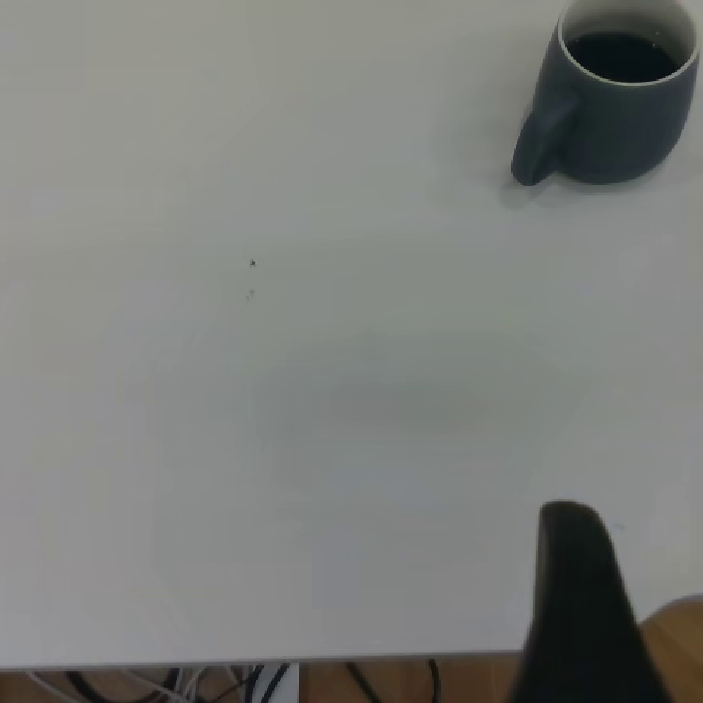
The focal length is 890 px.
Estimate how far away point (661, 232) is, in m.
0.549
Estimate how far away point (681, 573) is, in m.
0.459
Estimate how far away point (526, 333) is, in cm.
52.1
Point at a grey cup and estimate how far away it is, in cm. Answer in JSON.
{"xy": [623, 88], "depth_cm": 48.5}
